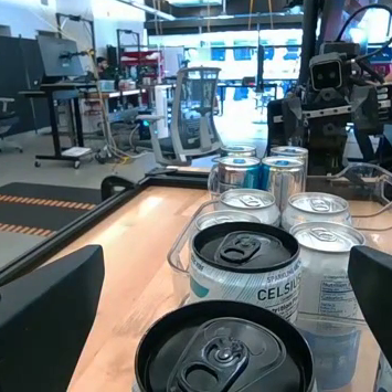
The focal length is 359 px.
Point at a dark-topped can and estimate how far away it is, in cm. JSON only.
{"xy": [249, 272], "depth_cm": 16.4}
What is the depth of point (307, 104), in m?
0.570
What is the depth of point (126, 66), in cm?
496.7
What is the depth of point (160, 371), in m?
0.109
